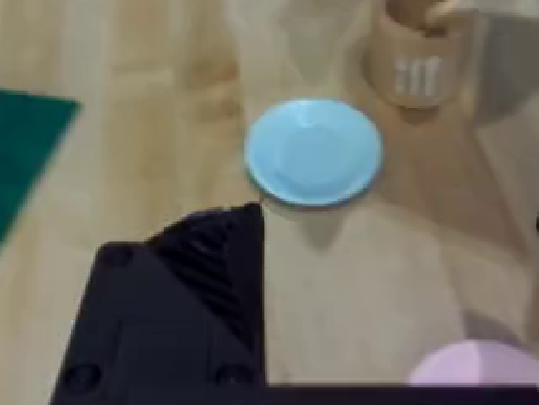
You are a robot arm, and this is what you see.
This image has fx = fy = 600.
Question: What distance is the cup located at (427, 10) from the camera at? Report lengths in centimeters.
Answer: ~37.2 cm

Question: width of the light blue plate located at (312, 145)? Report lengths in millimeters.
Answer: ~80 mm

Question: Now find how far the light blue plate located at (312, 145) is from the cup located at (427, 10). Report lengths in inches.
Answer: ~4.3 in

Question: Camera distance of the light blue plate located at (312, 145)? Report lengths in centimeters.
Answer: ~36.6 cm

